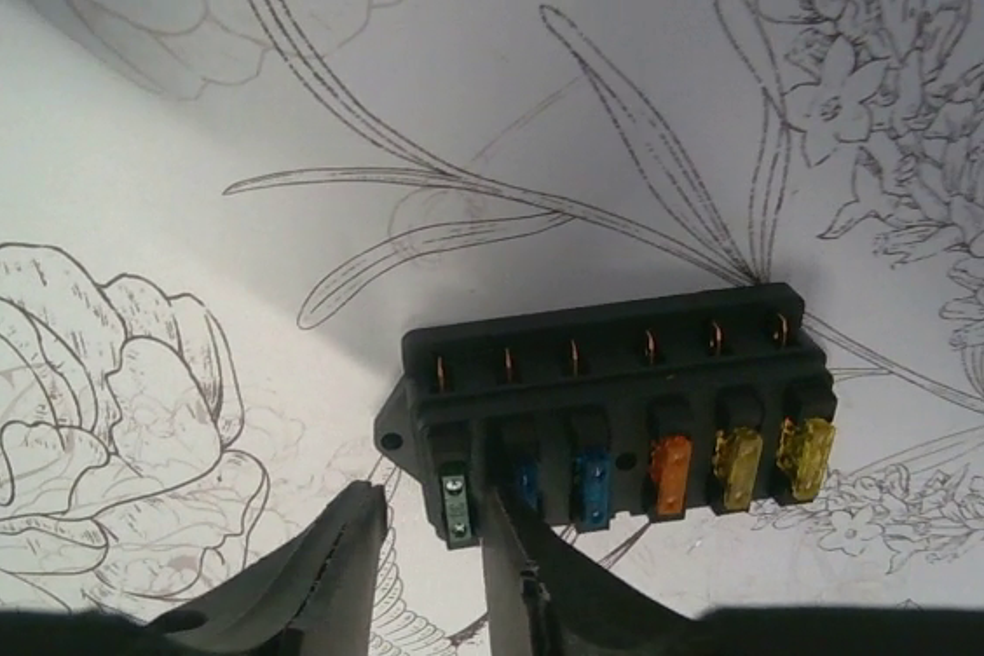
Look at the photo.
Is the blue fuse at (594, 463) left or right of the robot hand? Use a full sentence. Aligning the TCP with the blue fuse at (594, 463) requires a shift to the right.
